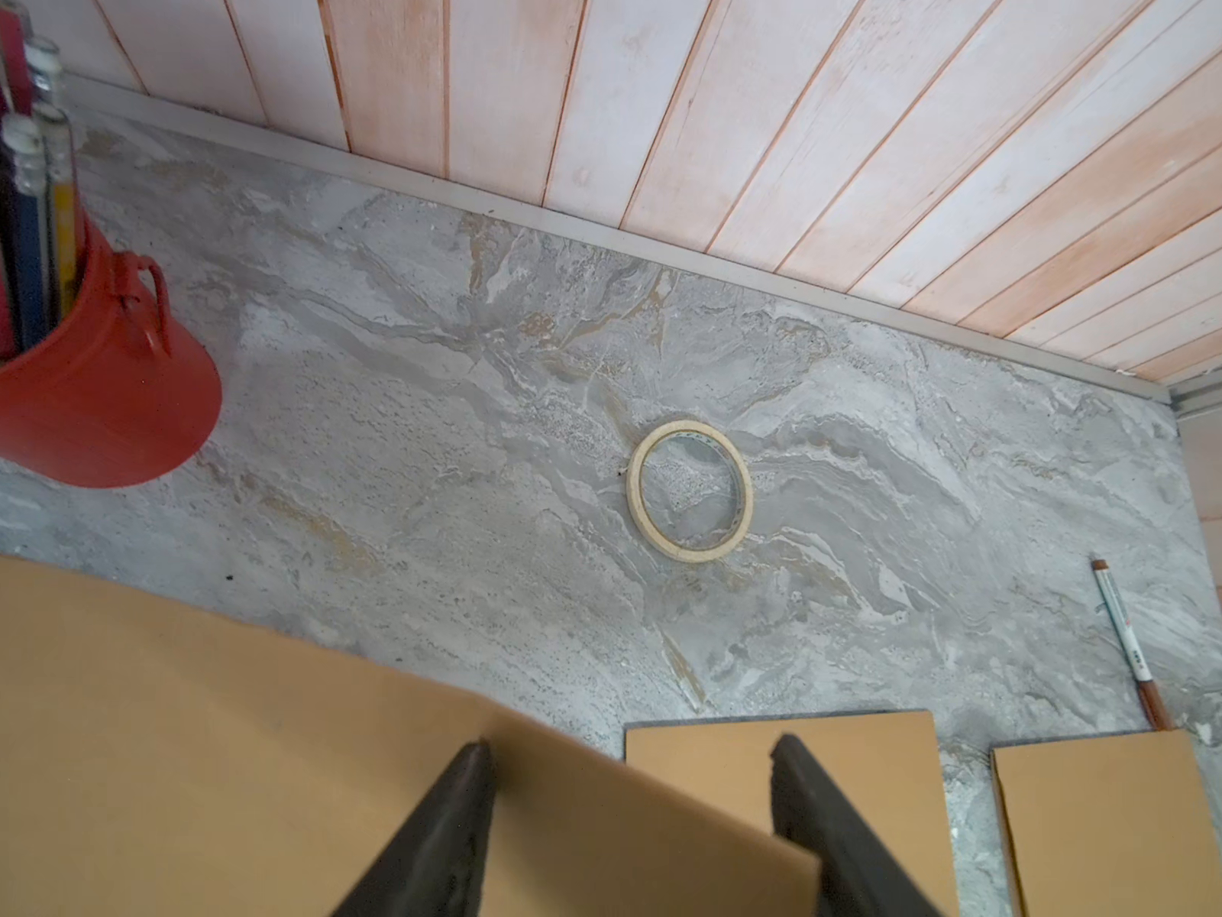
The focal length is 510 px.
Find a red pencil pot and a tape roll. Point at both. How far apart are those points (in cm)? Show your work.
Red pencil pot: pixel (97, 409), depth ≈ 20.5 cm
Tape roll: pixel (682, 428), depth ≈ 35.7 cm
Difference across the image ≈ 24.9 cm
Depth difference = 35.7 − 20.5 = 15.2 cm
Straight-line distance = √(difference across the image² + depth difference²) = √(24.9² + 15.2²) = 29.2 cm
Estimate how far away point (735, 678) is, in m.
0.336
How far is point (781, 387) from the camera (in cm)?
40.3
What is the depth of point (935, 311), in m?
0.499
